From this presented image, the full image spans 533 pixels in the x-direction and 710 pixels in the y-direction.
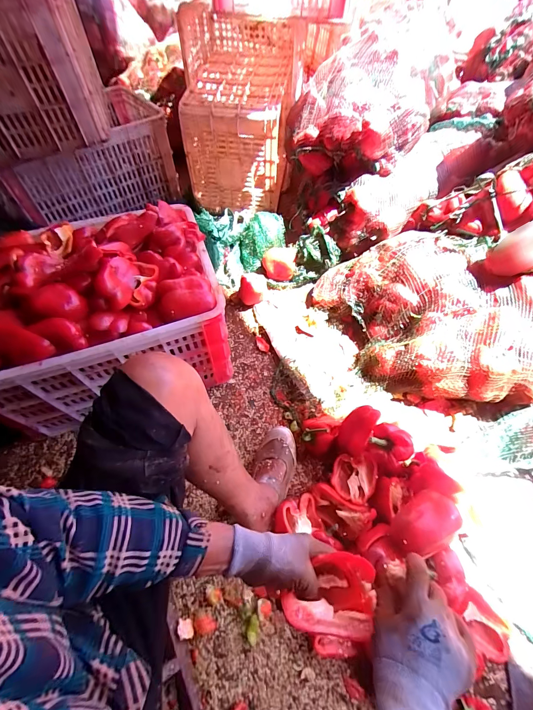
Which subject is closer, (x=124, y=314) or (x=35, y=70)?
(x=124, y=314)

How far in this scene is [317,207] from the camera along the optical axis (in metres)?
0.982

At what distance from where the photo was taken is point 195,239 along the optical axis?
0.678 m

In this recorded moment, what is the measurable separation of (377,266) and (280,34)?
0.979 meters

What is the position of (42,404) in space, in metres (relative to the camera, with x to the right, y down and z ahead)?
(-0.451, 0.100, 0.632)

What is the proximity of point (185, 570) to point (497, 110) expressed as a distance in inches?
55.02

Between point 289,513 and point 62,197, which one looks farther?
point 62,197

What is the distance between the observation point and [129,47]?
108.8 cm

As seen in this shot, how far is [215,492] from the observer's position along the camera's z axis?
19.84 inches

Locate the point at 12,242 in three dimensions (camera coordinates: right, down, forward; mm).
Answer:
(-507, -225, 630)

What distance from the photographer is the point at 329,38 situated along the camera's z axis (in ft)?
3.633

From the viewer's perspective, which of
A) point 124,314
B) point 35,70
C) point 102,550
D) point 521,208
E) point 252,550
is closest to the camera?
point 102,550

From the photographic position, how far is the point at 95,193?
0.981 meters

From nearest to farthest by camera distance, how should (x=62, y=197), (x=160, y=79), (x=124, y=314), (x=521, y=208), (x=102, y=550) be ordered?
(x=102, y=550)
(x=124, y=314)
(x=521, y=208)
(x=62, y=197)
(x=160, y=79)

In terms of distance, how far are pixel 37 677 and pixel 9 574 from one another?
0.068 meters

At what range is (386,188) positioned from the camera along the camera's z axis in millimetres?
871

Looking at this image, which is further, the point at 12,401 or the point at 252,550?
the point at 12,401

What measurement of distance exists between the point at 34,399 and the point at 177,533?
45.3 centimetres

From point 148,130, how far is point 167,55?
0.349 m

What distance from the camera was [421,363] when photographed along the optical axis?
711 millimetres

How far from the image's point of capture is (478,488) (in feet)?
2.309

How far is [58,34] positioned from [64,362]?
24.97 inches

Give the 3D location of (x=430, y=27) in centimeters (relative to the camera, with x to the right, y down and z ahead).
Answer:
(51.2, -102.2, 98.2)
